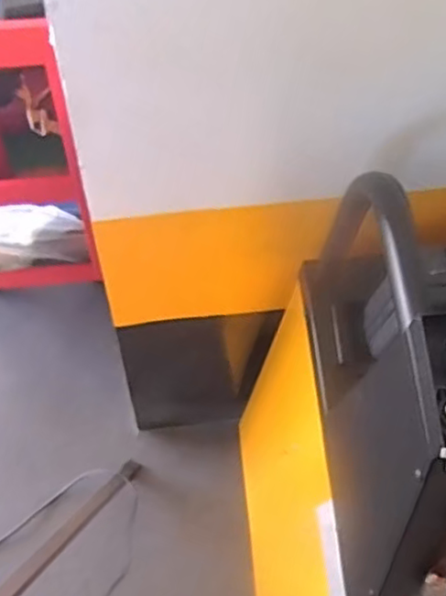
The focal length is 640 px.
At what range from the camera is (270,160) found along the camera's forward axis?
0.619 metres

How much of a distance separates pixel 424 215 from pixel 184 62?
25.1cm

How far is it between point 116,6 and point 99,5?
1.3 cm

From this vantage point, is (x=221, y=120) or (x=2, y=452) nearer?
(x=221, y=120)

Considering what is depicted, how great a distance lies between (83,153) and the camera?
536 mm

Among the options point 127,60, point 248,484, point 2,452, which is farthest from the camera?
point 2,452

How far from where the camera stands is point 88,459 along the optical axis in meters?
1.308

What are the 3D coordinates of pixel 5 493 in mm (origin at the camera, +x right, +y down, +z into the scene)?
(-473, 419, 1301)

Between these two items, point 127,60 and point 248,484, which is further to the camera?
point 248,484

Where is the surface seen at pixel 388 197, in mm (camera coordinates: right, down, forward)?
(122, -70, 508)

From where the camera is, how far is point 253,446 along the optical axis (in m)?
1.195

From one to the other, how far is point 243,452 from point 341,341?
64.0 cm

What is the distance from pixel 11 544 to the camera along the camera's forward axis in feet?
3.980

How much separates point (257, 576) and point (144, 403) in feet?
1.318

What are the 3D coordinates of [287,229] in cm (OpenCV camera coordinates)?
(6.9, -7.0, 73.7)

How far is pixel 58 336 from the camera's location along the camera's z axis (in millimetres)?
1394

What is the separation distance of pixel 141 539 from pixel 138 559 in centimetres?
4.2

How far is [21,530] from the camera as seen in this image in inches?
48.61

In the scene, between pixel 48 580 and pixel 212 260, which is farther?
pixel 48 580

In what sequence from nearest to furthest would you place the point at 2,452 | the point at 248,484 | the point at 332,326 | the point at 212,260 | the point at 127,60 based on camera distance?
the point at 127,60
the point at 332,326
the point at 212,260
the point at 248,484
the point at 2,452

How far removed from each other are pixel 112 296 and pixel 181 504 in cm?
68.3

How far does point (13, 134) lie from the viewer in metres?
1.121

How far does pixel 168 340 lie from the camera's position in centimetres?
119.3
